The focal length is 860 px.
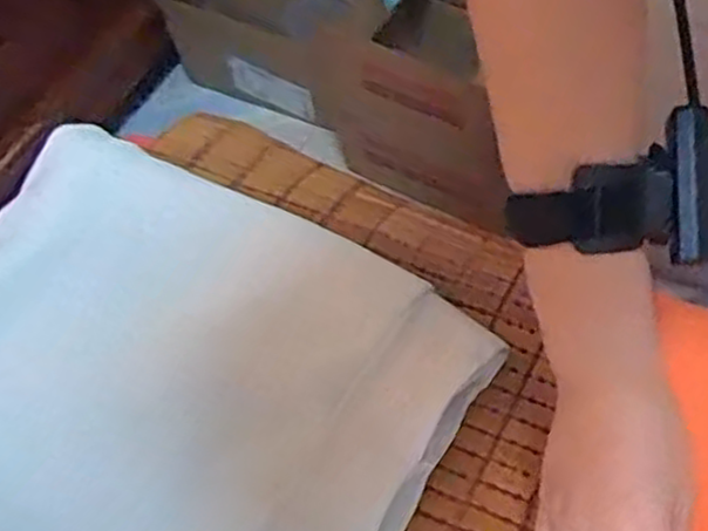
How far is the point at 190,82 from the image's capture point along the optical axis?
4.847 ft

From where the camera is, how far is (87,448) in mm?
473

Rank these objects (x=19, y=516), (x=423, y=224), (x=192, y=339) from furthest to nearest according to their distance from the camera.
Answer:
(x=423, y=224) > (x=192, y=339) > (x=19, y=516)

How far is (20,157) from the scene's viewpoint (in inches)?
47.91

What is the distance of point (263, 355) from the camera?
1.617 feet

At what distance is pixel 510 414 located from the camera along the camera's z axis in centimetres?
47.1

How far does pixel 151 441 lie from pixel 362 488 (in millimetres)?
118

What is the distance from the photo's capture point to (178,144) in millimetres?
625

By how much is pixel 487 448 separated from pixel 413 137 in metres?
0.752

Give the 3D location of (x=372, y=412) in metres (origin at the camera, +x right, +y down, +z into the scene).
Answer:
(0.010, 0.077, 0.451)

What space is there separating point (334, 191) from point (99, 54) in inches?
33.31

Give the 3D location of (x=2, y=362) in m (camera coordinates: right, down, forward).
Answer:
(-0.184, 0.055, 0.501)

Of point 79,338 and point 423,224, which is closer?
point 79,338

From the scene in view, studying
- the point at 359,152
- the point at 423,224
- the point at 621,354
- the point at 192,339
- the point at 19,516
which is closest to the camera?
the point at 621,354

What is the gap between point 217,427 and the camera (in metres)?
0.469

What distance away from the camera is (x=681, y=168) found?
36.3cm

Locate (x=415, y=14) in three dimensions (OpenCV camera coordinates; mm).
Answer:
(84, -317, 1135)

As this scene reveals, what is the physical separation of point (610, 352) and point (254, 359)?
21.1 cm

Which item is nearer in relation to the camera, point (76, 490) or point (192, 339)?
point (76, 490)

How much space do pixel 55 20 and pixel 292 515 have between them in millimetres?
993

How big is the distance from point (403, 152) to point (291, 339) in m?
0.704

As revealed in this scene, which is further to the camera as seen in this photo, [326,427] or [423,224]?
[423,224]

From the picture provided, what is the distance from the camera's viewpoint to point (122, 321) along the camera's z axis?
20.28 inches
